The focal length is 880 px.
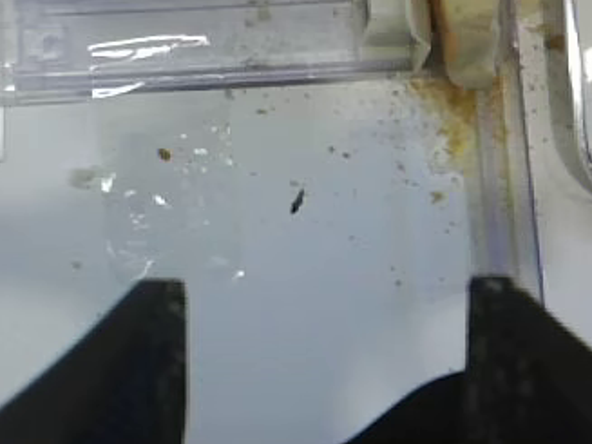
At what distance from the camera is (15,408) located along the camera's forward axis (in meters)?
0.09

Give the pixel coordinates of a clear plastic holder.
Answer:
(176, 38)

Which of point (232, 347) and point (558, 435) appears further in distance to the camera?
point (232, 347)

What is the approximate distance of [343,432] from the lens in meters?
0.30

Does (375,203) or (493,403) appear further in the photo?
(375,203)

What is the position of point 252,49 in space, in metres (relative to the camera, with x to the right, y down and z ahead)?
(-0.015, -0.059, 0.303)

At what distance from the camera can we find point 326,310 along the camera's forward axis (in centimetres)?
29.9

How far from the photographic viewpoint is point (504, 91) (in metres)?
0.30

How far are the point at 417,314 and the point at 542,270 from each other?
1.76 inches

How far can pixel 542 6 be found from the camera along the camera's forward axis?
0.30 meters

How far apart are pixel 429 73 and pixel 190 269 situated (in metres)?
0.10

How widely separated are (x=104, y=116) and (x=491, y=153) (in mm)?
133

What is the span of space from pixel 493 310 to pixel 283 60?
21.0 centimetres

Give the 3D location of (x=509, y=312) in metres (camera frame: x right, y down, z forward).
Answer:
(0.025, 0.011, 0.105)

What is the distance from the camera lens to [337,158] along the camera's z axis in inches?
11.87

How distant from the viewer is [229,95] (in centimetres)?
30.2

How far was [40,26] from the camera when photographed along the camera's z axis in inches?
11.93
